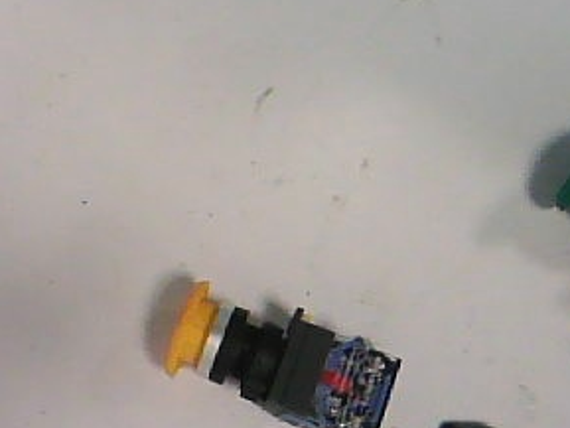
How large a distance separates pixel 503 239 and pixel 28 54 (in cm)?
21.0

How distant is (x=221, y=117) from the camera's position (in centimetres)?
40.2

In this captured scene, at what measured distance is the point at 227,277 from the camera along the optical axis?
37.9 cm

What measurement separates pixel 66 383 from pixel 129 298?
4.0 centimetres

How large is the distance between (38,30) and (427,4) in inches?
6.60

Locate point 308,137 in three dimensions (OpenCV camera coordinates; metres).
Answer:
(0.010, -0.032, 0.401)

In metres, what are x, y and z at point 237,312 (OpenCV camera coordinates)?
(-0.017, 0.035, 0.348)

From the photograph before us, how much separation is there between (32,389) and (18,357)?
0.044ft

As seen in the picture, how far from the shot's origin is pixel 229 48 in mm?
414

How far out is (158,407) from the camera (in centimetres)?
36.0

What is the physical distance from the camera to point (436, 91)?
411mm

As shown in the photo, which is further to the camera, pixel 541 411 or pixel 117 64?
pixel 117 64

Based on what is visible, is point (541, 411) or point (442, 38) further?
point (442, 38)

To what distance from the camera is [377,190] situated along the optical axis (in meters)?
0.40

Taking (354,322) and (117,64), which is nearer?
(354,322)

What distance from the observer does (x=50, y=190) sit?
38.6 centimetres

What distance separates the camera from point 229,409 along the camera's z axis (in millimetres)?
361

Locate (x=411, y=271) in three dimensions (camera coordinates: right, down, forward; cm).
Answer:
(4.8, 2.2, 38.4)

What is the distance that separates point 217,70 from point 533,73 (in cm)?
12.9

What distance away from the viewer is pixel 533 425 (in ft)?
1.20
